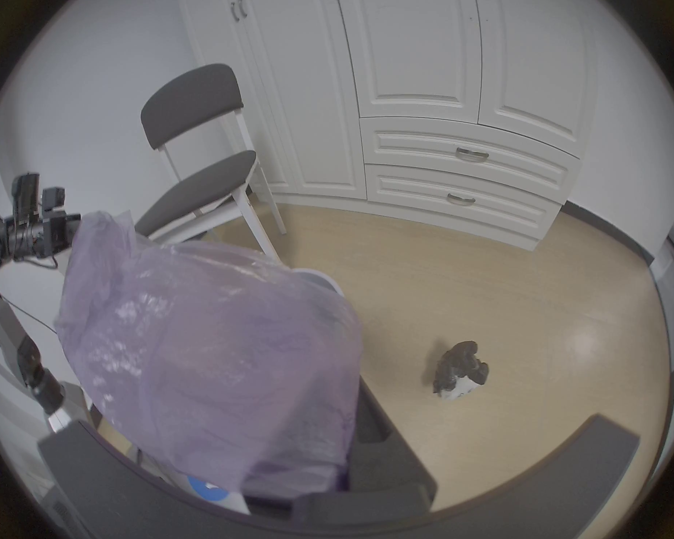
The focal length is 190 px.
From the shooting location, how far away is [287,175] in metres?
0.930

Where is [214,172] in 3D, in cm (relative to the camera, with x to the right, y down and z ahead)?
(-36.2, -29.1, 46.1)

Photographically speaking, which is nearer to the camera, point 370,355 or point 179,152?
point 370,355

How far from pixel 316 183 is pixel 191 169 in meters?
0.799

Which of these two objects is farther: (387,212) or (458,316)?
(387,212)

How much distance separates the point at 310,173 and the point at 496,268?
91.4 centimetres

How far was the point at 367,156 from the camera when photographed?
0.673 meters

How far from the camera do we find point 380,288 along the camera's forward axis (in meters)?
0.628

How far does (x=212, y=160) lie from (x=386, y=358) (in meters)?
1.431

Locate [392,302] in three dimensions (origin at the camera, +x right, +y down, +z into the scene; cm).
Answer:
(18.0, 10.5, 58.9)

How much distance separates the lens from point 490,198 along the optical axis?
55.6cm

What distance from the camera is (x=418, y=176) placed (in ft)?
2.117

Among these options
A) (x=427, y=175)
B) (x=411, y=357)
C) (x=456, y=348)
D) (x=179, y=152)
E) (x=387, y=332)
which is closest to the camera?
(x=456, y=348)

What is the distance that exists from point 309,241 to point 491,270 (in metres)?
0.766

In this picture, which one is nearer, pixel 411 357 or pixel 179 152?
pixel 411 357

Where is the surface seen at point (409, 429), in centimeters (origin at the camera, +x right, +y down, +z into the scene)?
(17.8, 38.7, 35.3)

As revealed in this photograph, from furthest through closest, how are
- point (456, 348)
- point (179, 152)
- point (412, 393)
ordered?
point (179, 152) > point (412, 393) > point (456, 348)

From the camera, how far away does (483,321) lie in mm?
482

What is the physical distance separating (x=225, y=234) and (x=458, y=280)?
122.5 cm

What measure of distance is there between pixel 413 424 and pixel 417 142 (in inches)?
33.12

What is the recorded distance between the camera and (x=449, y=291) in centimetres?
57.3

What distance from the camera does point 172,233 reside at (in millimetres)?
386

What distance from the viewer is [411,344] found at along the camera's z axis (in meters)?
0.492
